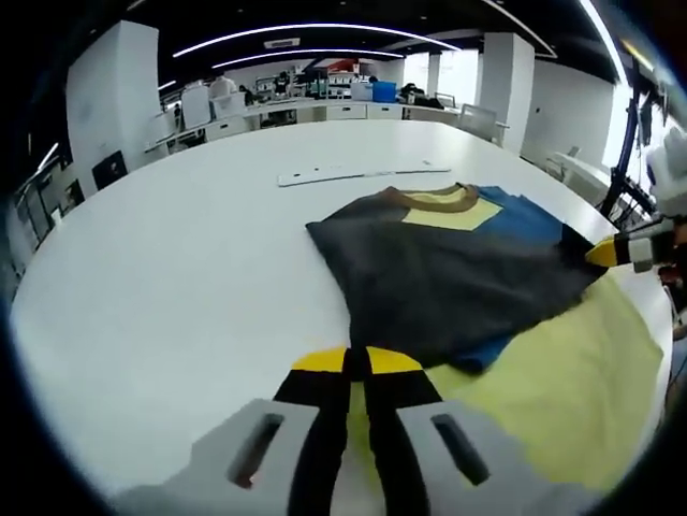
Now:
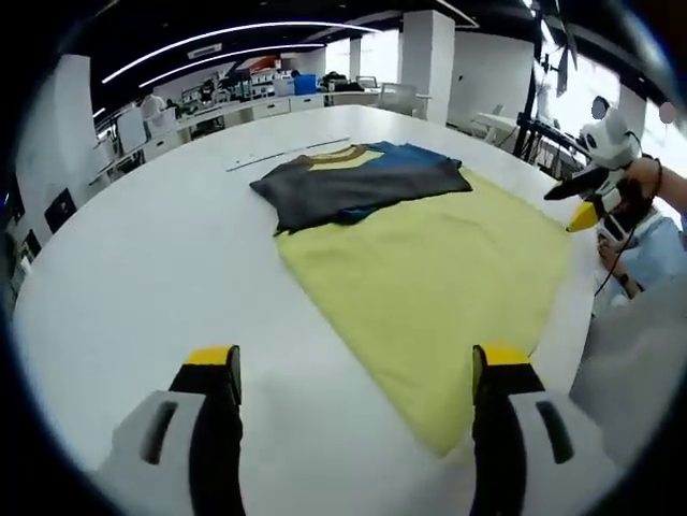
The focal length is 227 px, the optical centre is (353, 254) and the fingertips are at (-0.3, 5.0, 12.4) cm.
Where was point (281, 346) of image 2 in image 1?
out of view
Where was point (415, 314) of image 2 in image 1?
out of view
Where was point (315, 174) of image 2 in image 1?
[413, 234]
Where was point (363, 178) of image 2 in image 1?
[486, 260]
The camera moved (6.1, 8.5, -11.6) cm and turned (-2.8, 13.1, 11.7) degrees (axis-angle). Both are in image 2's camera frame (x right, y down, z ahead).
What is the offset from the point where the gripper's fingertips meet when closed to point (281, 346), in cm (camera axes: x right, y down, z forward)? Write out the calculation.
In image 1: out of view, so can't triangulate
Depth by eye ≈ 14.8 cm
Right of the camera ≈ -5.1 cm
Down from the camera ≈ 6.6 cm
From the fingertips = (right, down, depth) - fingertips = (-5.1, 6.6, 14.8) - (-0.3, 5.0, 12.4) = (-4.8, 1.6, 2.4) cm
If I closed now, would that point be between the fingertips? no
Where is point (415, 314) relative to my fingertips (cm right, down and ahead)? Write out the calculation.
In image 1: out of view, so can't triangulate
Depth by eye ≈ 16.5 cm
Right of the camera ≈ 4.8 cm
Down from the camera ≈ 4.5 cm
From the fingertips = (right, down, depth) - fingertips = (4.8, 4.5, 16.5) - (-0.3, 5.0, 12.4) = (5.1, -0.5, 4.1) cm
If I closed now, would that point be between the fingertips? no
